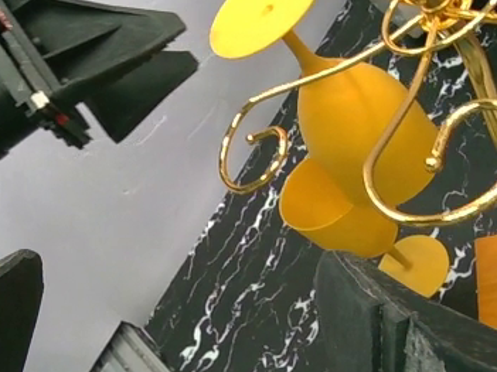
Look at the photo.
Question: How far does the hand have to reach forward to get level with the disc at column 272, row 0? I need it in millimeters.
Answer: 200

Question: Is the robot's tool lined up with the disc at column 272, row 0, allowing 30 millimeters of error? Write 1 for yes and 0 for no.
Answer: 0

